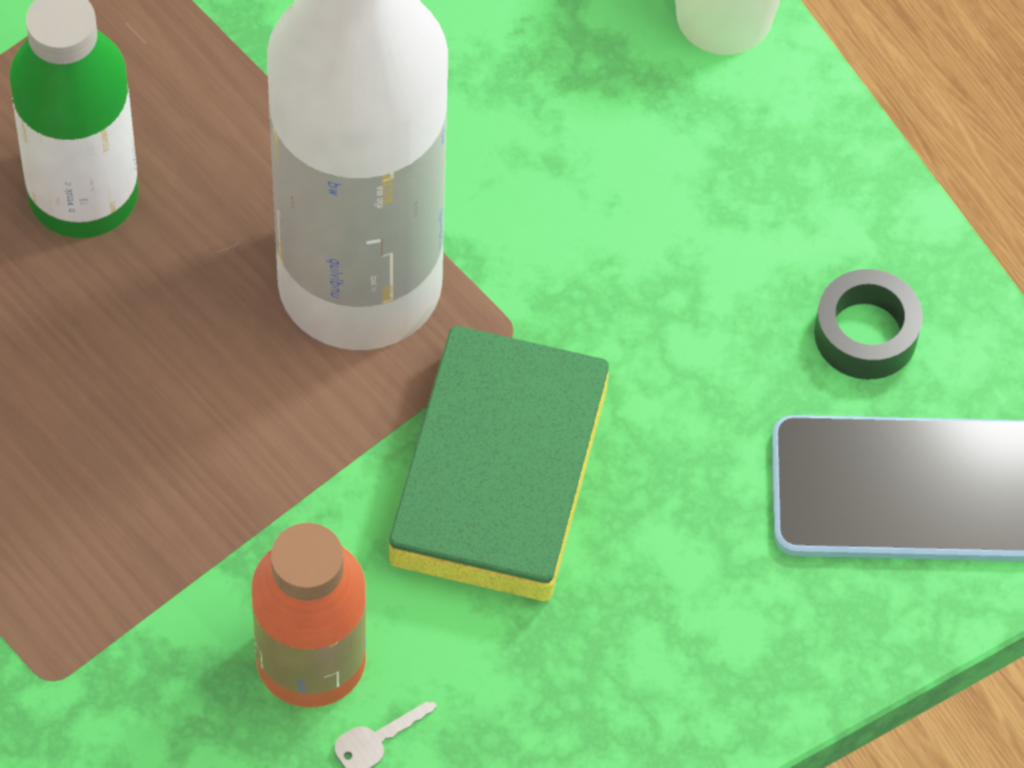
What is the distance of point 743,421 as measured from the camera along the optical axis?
178.4 cm

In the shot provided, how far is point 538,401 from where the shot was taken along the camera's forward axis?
1757 mm

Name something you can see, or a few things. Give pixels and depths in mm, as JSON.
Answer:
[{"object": "sponge", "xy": [499, 463], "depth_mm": 1741}]

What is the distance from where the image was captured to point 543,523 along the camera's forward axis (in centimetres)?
172.8

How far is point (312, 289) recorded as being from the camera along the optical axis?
1758 millimetres

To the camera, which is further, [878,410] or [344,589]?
[878,410]

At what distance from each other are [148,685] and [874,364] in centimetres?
36.0

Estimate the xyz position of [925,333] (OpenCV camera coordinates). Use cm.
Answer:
(19.1, -2.3, 180.8)

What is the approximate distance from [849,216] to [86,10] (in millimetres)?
376

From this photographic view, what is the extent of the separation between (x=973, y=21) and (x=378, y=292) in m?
1.203

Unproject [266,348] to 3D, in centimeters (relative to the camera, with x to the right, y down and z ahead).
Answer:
(-11.2, -1.6, 179.4)

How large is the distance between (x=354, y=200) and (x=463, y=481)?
0.466 ft

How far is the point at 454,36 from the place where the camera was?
1879 millimetres

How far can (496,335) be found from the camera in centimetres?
177.2

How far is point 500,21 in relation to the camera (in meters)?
1.884

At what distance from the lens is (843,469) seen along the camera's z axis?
1.764m

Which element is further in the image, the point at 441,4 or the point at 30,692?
the point at 441,4

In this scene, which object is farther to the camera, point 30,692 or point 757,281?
point 757,281
